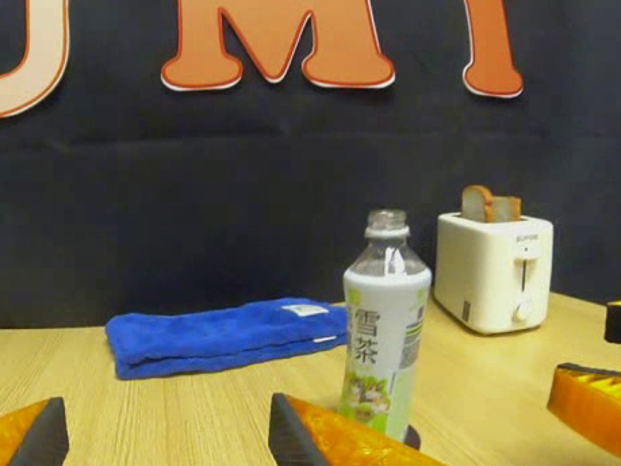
- the bottle seen at [384, 329] camera distance: 11.0 inches
- straight-line distance the bottle seen at [384, 329] to pixel [68, 405]: 13.8 inches
- depth excess of pixel [263, 3] over pixel [68, 405]: 8.4 inches
- pixel [263, 3] → pixel [355, 216] length: 16.2 inches
- distance from camera to pixel [10, 45]: 19.7 inches
- depth of pixel [436, 113]: 27.7 inches
- closer to viewer pixel [355, 216] vs pixel [357, 293]: pixel [357, 293]
- measured depth of pixel [336, 442]: 4.8 inches
